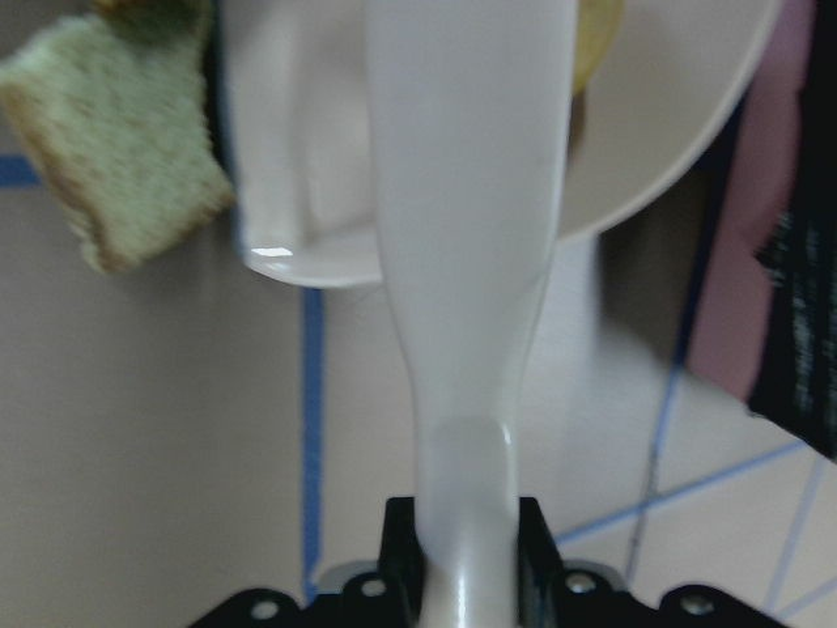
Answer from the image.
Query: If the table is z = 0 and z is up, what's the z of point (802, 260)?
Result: about 57mm
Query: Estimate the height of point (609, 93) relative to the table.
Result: about 33mm
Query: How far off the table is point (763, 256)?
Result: about 34mm
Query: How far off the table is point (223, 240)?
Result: about 0mm
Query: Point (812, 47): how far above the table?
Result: about 36mm
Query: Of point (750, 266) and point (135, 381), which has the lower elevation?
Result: point (135, 381)
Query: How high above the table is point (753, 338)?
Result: about 38mm
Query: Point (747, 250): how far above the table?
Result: about 23mm
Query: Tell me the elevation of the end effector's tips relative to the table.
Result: about 118mm
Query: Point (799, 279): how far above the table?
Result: about 58mm
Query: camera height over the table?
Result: about 223mm
